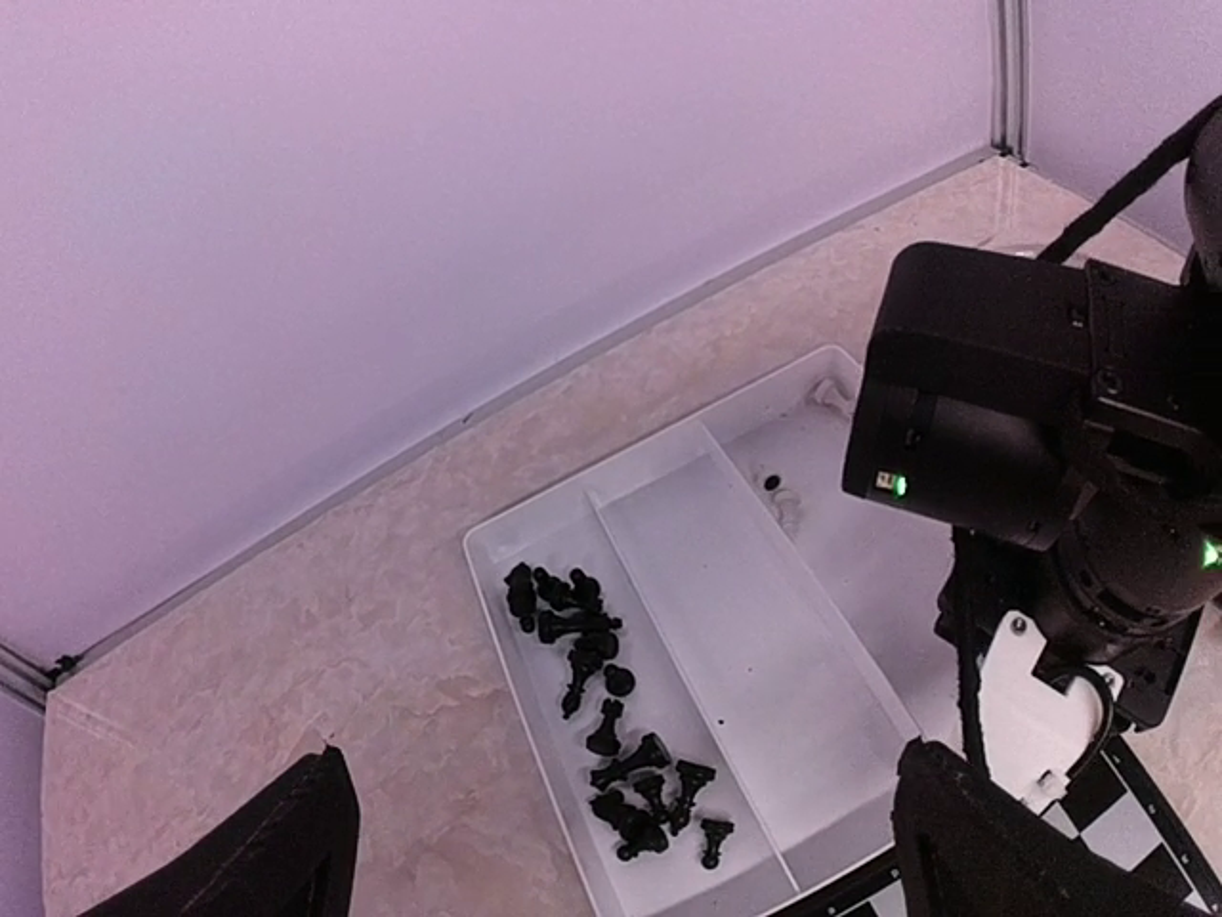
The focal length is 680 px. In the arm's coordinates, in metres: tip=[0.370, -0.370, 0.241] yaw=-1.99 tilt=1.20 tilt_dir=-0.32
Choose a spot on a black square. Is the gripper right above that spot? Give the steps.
Black square: pixel (1096, 788)
Going straight down, the gripper lands at: (748, 897)
Gap right in the image ≈ 0.166 m
Gap up in the image ≈ 0.013 m
Image right, in the arm's axes = (cos(yaw), sin(yaw)) = (cos(-1.99), sin(-1.99)) = (-0.407, -0.913)
Image up, in the arm's axes = (-sin(yaw), cos(yaw)) = (0.913, -0.407)
Move = gap right · image right + gap up · image up = 0.166 · (-0.407, -0.913) + 0.013 · (0.913, -0.407) = (-0.056, -0.157) m
Goal = tip + move = (0.370, -0.370) + (-0.056, -0.157) = (0.314, -0.527) m
Distance to move = √((-0.056)² + (-0.157)²) = 0.167 m
Lined up (within 0.02 m)? 0.167 ≥ 0.02, so no
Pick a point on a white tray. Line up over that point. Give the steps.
White tray: pixel (728, 574)
Going straight down, the gripper lands at: (748, 897)
Gap right in the image ≈ 0.006 m (measured parallel to the ground, though from here the point appears left of the landing spot)
Gap up in the image ≈ 0.175 m
Image right, in the arm's axes = (cos(yaw), sin(yaw)) = (cos(-1.99), sin(-1.99)) = (-0.407, -0.913)
Image up, in the arm's axes = (-sin(yaw), cos(yaw)) = (0.913, -0.407)
Move = gap right · image right + gap up · image up = 0.006 · (-0.407, -0.913) + 0.175 · (0.913, -0.407) = (0.157, -0.077) m
Goal = tip + move = (0.370, -0.370) + (0.157, -0.077) = (0.527, -0.447) m
Distance to move = √(0.157² + (-0.077)²) = 0.175 m
Already lined up (within 0.02 m)? 0.175 ≥ 0.02, so no
